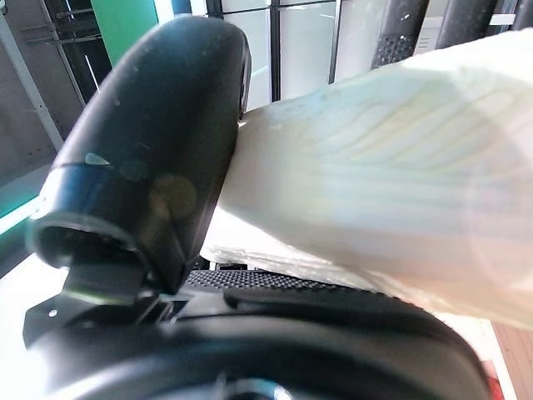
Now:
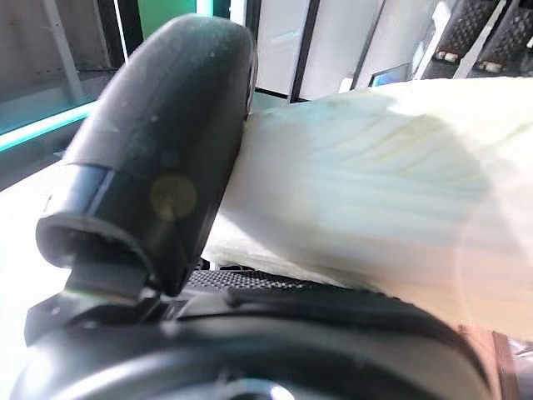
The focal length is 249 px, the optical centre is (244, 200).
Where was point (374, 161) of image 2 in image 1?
moved
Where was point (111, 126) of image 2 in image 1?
moved
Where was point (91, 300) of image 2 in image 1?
moved
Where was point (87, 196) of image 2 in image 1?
moved
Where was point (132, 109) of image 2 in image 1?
moved
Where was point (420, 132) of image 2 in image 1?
moved
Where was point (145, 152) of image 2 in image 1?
moved
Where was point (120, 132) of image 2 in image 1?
moved
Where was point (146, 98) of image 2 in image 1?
moved
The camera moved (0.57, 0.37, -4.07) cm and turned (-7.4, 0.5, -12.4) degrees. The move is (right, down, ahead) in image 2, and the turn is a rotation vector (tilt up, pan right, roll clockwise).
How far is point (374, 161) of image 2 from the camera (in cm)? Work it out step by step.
In image 1: it moved, so can't triangulate
Depth by eye ≈ 7.2 cm
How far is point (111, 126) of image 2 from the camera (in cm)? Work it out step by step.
In image 1: it moved, so can't triangulate
Depth by eye ≈ 5.6 cm
